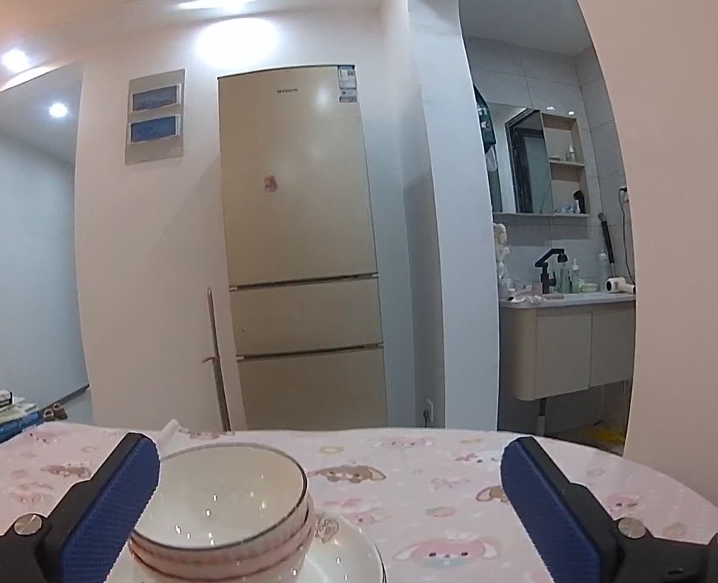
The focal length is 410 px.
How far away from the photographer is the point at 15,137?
2.404 meters

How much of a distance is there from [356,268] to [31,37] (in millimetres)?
2214

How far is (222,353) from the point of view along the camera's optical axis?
1.655 meters

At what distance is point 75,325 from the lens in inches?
131.07

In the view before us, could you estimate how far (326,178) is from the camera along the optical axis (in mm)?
1409

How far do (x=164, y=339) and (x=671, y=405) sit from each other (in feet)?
6.375

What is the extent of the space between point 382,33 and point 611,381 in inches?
83.16

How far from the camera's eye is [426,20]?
1504mm

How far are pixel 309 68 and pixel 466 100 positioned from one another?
642 millimetres

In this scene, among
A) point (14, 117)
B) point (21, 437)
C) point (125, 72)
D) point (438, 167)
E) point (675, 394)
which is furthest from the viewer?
point (14, 117)

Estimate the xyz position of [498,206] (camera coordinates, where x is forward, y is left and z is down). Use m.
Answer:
(1.995, -0.714, -0.440)

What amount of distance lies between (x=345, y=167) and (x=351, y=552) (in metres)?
1.321

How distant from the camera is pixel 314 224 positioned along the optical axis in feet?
4.617

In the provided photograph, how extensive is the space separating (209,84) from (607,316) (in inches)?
87.68

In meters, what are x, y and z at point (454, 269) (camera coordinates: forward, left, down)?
(1.545, -0.366, -0.085)

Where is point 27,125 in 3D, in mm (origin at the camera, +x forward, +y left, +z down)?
(2300, 2592, -1403)

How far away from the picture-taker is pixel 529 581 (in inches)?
9.48

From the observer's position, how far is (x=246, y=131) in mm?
1369

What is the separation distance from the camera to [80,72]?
1.831 meters

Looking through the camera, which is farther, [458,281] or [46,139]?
[46,139]

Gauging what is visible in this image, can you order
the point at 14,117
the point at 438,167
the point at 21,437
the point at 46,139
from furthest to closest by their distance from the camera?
the point at 46,139 > the point at 14,117 > the point at 438,167 > the point at 21,437

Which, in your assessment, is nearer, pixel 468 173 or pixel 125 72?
pixel 468 173

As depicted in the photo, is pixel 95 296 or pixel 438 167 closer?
pixel 438 167
